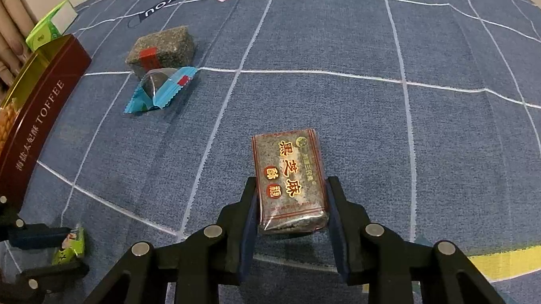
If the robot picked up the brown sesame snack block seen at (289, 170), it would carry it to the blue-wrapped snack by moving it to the left in the frame.
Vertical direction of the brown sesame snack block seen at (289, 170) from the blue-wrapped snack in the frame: down
